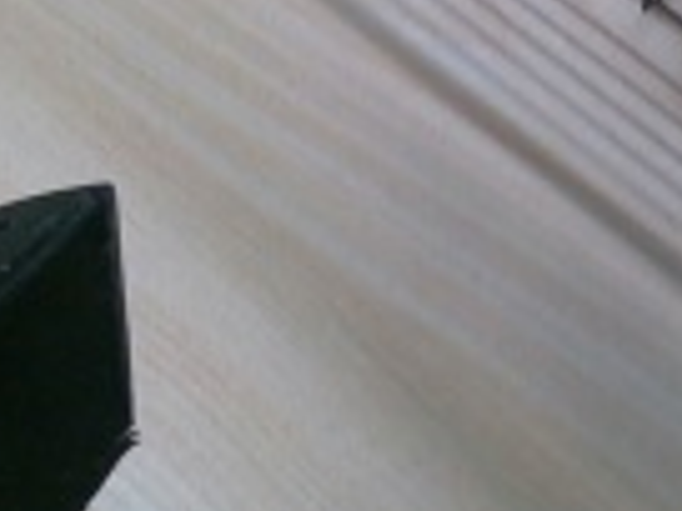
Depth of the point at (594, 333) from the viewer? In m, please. 0.181 m.
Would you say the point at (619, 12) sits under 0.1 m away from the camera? No.
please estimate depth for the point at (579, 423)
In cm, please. 17.9 cm.
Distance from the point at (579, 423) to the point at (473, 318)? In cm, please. 2.4 cm.
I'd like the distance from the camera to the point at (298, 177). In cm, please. 19.2 cm.
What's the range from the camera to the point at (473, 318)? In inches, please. 7.2 in.
